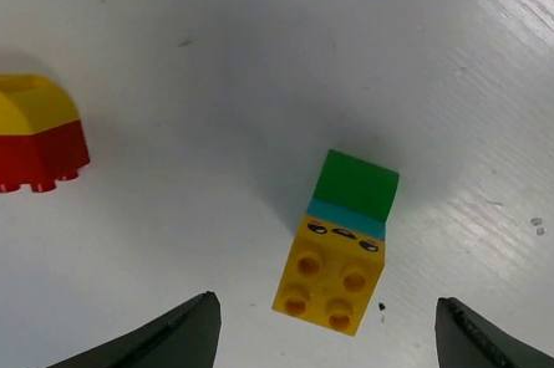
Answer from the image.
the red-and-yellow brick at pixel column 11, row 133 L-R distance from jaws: 12.1 cm left
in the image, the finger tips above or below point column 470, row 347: above
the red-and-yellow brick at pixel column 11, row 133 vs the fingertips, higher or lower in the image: higher
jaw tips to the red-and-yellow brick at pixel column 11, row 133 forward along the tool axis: 6.6 cm
